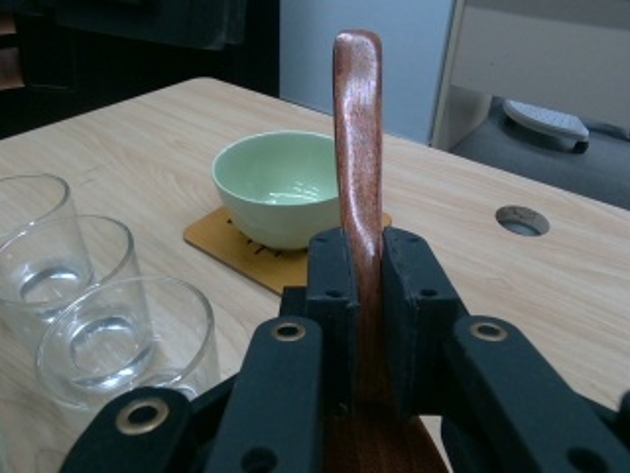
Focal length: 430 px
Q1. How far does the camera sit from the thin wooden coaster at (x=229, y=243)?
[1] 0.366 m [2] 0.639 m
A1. 1

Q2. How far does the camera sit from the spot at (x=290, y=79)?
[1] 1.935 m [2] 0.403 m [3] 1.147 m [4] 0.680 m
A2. 1

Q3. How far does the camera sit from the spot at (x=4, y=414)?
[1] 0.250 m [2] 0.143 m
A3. 1

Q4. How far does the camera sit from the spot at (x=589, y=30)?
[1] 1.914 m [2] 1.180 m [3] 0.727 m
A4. 2

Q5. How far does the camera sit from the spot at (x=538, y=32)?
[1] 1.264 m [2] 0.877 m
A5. 1

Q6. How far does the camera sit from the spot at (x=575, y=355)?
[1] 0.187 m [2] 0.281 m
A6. 2

